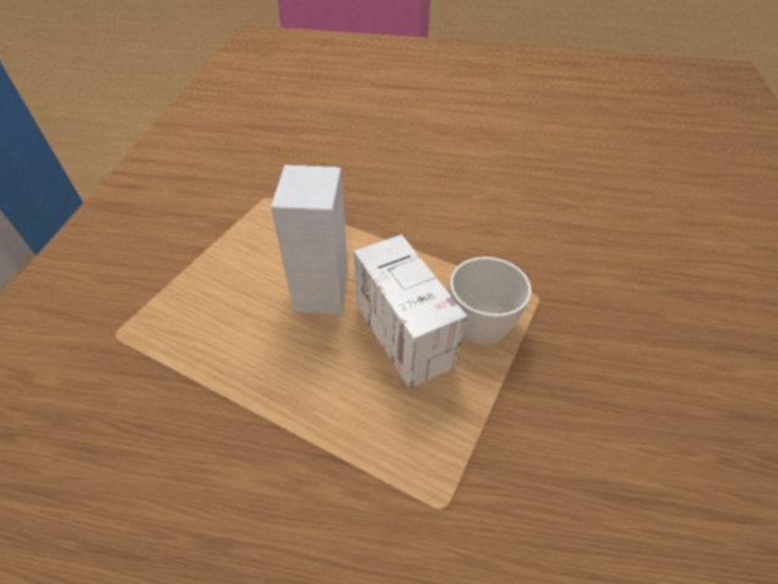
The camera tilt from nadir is 42°.
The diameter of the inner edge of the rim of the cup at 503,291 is 3 inches.
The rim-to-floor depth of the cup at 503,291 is 2 inches.
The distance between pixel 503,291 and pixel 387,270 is 5 inches.
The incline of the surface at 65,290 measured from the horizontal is 0°.
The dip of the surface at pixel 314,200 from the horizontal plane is 0°.
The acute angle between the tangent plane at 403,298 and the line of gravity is 90°.
